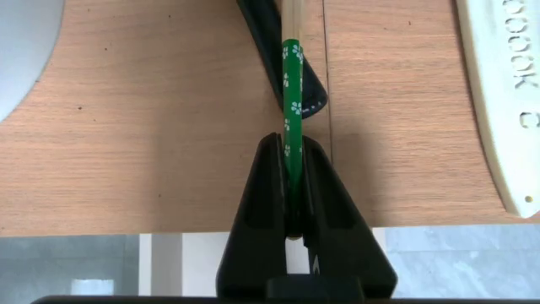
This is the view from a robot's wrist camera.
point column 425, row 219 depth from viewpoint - 151 mm.
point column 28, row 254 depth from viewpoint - 899 mm.
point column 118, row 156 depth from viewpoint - 148 mm.
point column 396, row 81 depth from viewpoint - 158 mm.
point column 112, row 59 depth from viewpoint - 157 mm.
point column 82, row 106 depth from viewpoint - 153 mm.
